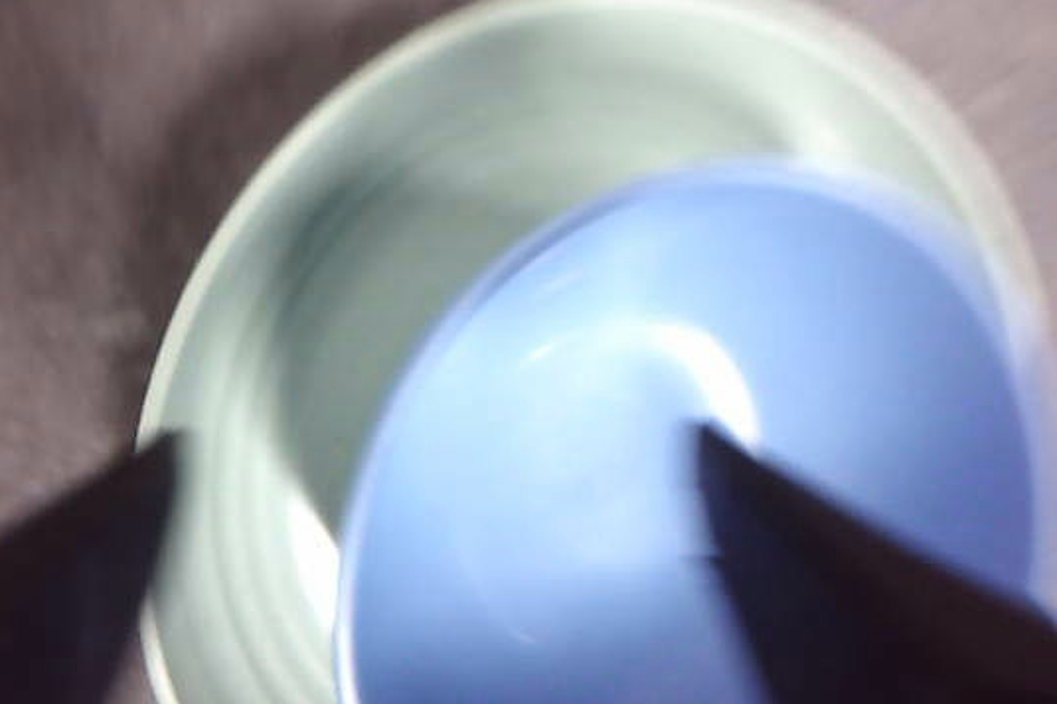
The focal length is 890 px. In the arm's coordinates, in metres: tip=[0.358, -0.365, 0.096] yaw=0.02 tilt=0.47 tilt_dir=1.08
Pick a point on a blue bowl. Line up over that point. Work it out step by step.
Blue bowl: pixel (795, 309)
Going straight down, the gripper lands at: (371, 391)
Error right in the picture: about 0.083 m
Error up in the picture: about 0.016 m
Picture right, in the arm's axes = (cos(yaw), sin(yaw)) = (cos(0.02), sin(0.02)) = (1.000, 0.020)
Picture up, in the arm's axes = (-sin(yaw), cos(yaw)) = (-0.020, 1.000)
Move = error right * picture right + error up * picture up = 0.083 * (1.000, 0.020) + 0.016 * (-0.020, 1.000) = (0.083, 0.018) m
New position = tip + move = (0.358, -0.365) + (0.083, 0.018) = (0.441, -0.347) m
Length of the move = sqrt(0.083^2 + 0.018^2) = 0.085 m
Already lined up (within 0.02 m)? 0.085 >= 0.02, so no
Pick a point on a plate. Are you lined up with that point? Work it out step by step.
Plate: pixel (558, 91)
Going straight down, the gripper lands at: (371, 391)
Error right in the picture: about 0.035 m
Error up in the picture: about 0.060 m
Picture right, in the arm's axes = (cos(yaw), sin(yaw)) = (cos(0.02), sin(0.02)) = (1.000, 0.020)
Picture up, in the arm's axes = (-sin(yaw), cos(yaw)) = (-0.020, 1.000)
Move = error right * picture right + error up * picture up = 0.035 * (1.000, 0.020) + 0.060 * (-0.020, 1.000) = (0.034, 0.061) m
New position = tip + move = (0.358, -0.365) + (0.034, 0.061) = (0.392, -0.304) m
Length of the move = sqrt(0.034^2 + 0.061^2) = 0.070 m
Lined up (within 0.02 m)? 0.070 >= 0.02, so no
